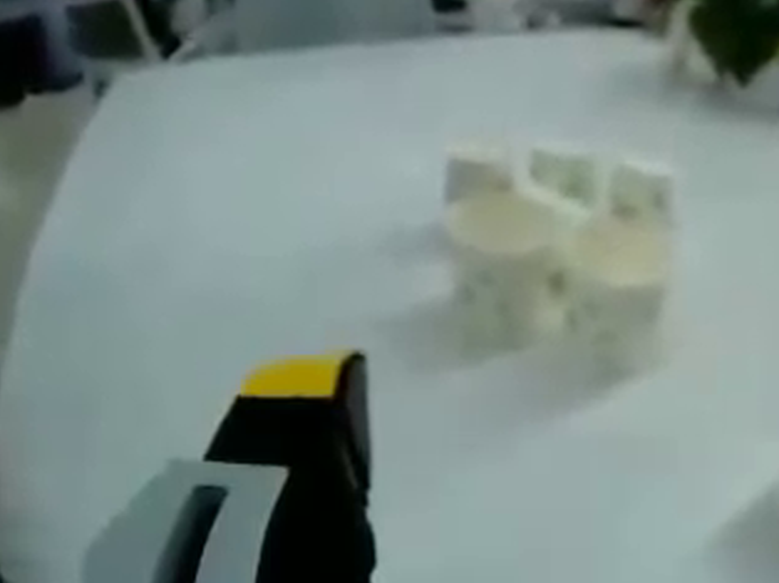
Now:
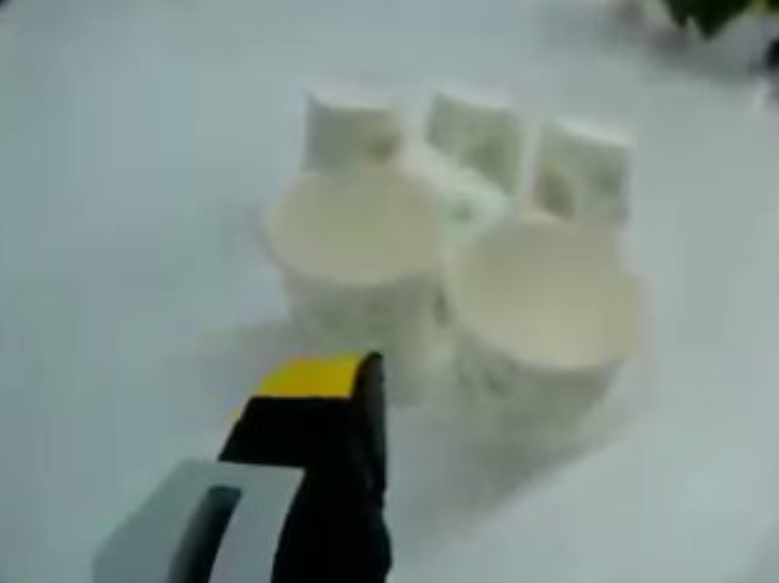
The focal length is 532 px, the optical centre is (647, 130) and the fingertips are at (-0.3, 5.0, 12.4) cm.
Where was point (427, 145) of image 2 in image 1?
[532, 182]
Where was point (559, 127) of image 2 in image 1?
[625, 165]
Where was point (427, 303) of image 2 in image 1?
[542, 282]
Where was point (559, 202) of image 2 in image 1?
[629, 213]
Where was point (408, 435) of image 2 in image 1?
[527, 363]
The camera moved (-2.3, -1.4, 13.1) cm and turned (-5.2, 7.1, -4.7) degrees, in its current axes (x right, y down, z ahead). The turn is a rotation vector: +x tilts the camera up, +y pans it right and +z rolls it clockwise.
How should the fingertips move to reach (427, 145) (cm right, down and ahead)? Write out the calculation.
Same point in image 1: (532, 182)
Lens distortion: too large to triangulate
Estimated depth ≈ 27.0 cm
Right of the camera ≈ -11.9 cm
Down from the camera ≈ 0.8 cm
From the fingertips = (right, down, depth) - fingertips = (-11.9, 0.8, 27.0) - (-0.3, 5.0, 12.4) = (-11.6, -4.2, 14.6) cm
Between the fingers? no
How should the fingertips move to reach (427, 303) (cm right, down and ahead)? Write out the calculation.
Same point in image 1: (542, 282)
Lens distortion: too large to triangulate
Estimated depth ≈ 17.8 cm
Right of the camera ≈ -8.2 cm
Down from the camera ≈ 6.4 cm
From the fingertips = (right, down, depth) - fingertips = (-8.2, 6.4, 17.8) - (-0.3, 5.0, 12.4) = (-7.9, 1.4, 5.4) cm
Between the fingers? no
